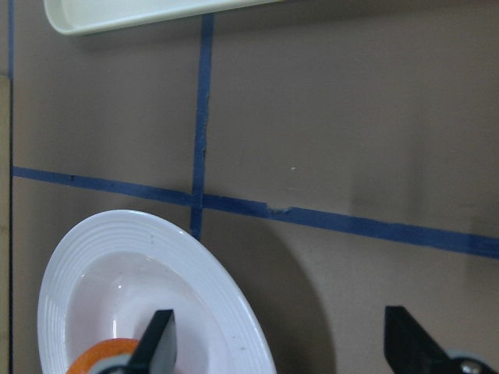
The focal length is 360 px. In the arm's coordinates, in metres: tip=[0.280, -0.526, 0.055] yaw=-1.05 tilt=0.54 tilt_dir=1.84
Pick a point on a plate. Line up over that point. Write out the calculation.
Plate: pixel (123, 265)
Where the gripper would land: (323, 286)
Gap right in the image ≈ -0.140 m
Gap up in the image ≈ 0.005 m
Image right, in the arm's axes = (cos(yaw), sin(yaw)) = (cos(-1.05), sin(-1.05)) = (0.498, -0.867)
Image up, in the arm's axes = (-sin(yaw), cos(yaw)) = (0.867, 0.498)
Move = gap right · image right + gap up · image up = -0.140 · (0.498, -0.867) + 0.005 · (0.867, 0.498) = (-0.065, 0.124) m
Goal = tip + move = (0.280, -0.526) + (-0.065, 0.124) = (0.215, -0.402) m
Distance to move = √((-0.065)² + 0.124²) = 0.140 m
Lined up before moving (within 0.02 m)? 0.140 ≥ 0.02, so no
